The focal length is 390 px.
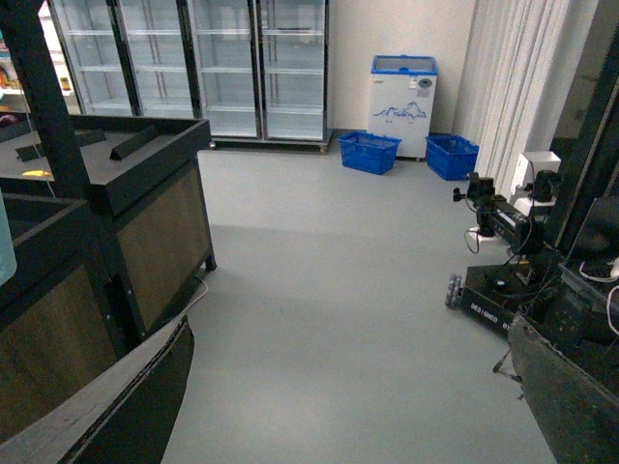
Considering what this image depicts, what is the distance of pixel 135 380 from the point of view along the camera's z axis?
74 millimetres

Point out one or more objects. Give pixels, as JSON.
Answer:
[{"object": "dark wooden display stand", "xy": [117, 192]}, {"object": "grey floor", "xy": [319, 291]}, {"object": "white chest freezer", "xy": [403, 93]}]

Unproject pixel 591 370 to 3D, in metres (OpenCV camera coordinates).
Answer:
(0.055, 0.026, 0.075)

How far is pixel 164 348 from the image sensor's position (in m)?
0.084

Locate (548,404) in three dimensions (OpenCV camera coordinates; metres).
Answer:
(0.053, 0.037, 0.084)

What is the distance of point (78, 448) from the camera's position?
0.198ft

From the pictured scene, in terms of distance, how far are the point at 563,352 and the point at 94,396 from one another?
3.70 inches

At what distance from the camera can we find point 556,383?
0.081 metres

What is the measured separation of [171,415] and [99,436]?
0.082 ft

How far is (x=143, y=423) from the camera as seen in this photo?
0.077 m

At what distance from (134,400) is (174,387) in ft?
0.052

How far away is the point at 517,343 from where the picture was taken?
0.095 meters

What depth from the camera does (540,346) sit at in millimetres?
86

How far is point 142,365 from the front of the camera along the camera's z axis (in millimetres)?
78
